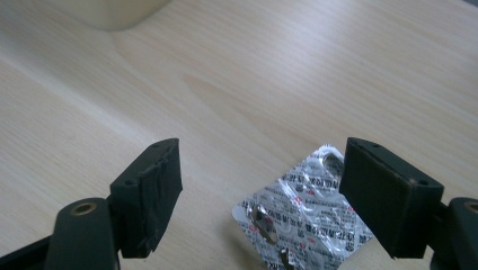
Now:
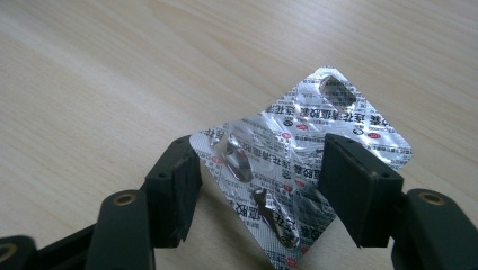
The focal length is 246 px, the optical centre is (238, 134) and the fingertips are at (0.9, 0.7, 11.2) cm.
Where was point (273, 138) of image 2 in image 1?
[289, 202]
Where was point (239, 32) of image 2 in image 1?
[258, 105]
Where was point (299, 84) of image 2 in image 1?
[307, 158]
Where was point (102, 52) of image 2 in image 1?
[150, 122]
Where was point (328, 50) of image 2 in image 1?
[329, 122]
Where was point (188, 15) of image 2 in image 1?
[217, 89]
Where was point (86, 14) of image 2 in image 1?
[135, 88]
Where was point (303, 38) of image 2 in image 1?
[309, 112]
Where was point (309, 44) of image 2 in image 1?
[313, 116]
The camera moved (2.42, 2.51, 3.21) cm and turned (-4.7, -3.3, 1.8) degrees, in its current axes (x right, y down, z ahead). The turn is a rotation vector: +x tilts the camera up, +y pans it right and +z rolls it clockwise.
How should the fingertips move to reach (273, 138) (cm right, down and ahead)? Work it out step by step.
Match in image 1: (289, 202)
Lens distortion: small
Corrected for the turn = (289, 202) rotated by (4.7, 3.3, -1.8) degrees = (305, 180)
Shift in y = 180 - 138 = 42 px
Pixels from centre = 180 - 134 = 46 px
Depth = (focal length · move down - pixels from centre · move ahead) / shift = (246 · 2.51 - 46 · 3.21) / 42 = (617.46 - 147.66) / 42 = 469.8 / 42 = 11.2 cm
Right of the camera = (x - centre x) · depth / focal length = (273 - 238) · 11.2 / 246 = 1.6 cm
Down from the camera = (y - centre y) · depth / focal length = (138 - 134) · 11.2 / 246 = 0.2 cm
Offset = (right, down, depth) - fingertips = (1.6, 0.2, 11.2) - (0.9, 0.7, 11.2) = (0.7, -0.5, 0.0) cm
Would the fingertips close on that exact spot? yes
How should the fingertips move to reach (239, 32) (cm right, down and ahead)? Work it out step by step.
Match in image 1: (258, 105)
Lens distortion: small
Corrected for the turn = (258, 105) rotated by (4.7, 3.3, -1.8) degrees = (271, 83)
Shift in y = 83 - 32 = 51 px
Pixels from centre = 83 - 134 = -51 px
Depth = (focal length · move down - pixels from centre · move ahead) / shift = (246 · 2.51 - (-51) · 3.21) / 51 = (617.46 - (-163.71)) / 51 = 781.17 / 51 = 15.3 cm
Right of the camera = (x - centre x) · depth / focal length = (239 - 238) · 15.3 / 246 = 0.1 cm
Down from the camera = (y - centre y) · depth / focal length = (32 - 134) · 15.3 / 246 = -6.3 cm
Offset = (right, down, depth) - fingertips = (0.1, -6.3, 15.3) - (0.9, 0.7, 11.2) = (-0.8, -7.0, 4.1) cm
Would the fingertips close on that exact spot? no
